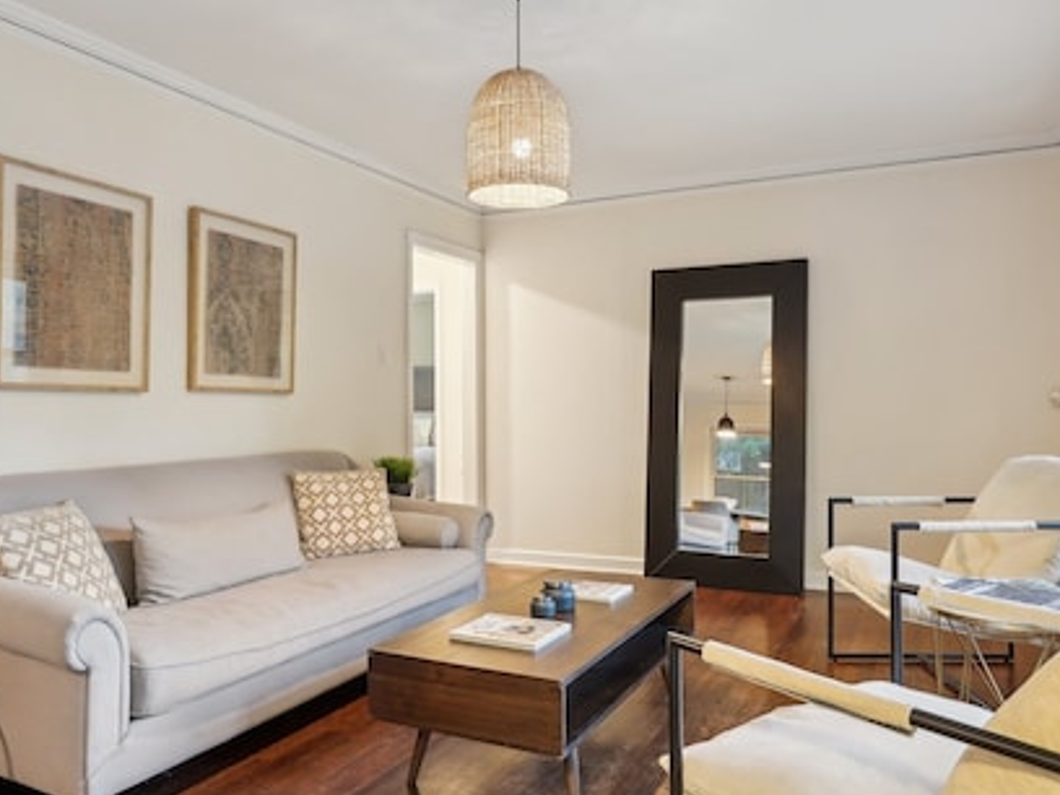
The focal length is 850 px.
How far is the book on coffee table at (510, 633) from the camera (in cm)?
241.6
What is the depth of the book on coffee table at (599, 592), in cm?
293.0
